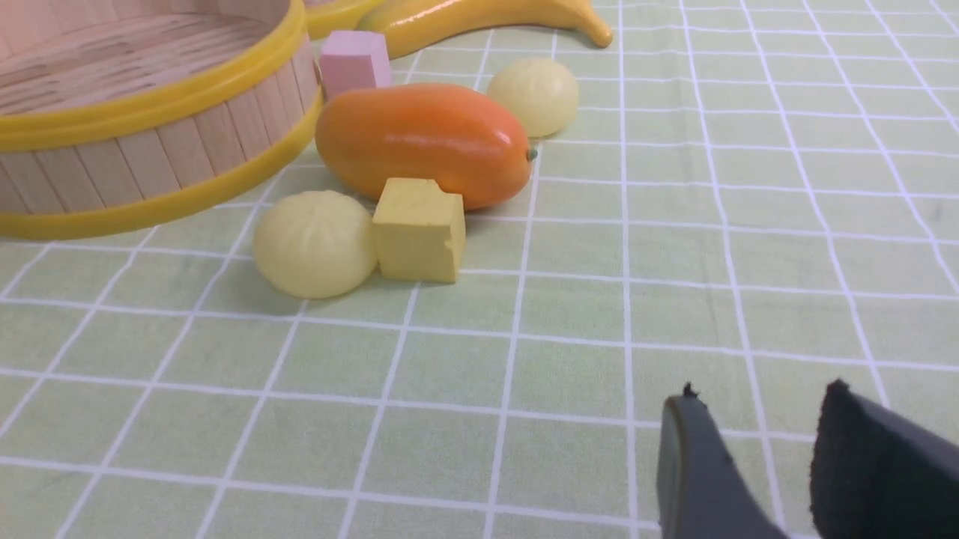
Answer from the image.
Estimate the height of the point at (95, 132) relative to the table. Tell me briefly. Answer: Its height is 5.5 centimeters.
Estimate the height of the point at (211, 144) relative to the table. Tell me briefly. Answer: It's 3.3 centimeters up.
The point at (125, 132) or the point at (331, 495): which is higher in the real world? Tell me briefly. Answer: The point at (125, 132) is higher.
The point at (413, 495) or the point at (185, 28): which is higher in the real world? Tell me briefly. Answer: The point at (185, 28) is higher.
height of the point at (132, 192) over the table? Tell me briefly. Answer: It's 2.1 centimeters up.
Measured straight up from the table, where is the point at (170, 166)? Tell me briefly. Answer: Its height is 2.9 centimeters.
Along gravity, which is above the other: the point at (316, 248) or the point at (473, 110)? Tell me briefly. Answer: The point at (473, 110) is higher.
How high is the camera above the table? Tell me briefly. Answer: The camera is at 21.0 centimeters.
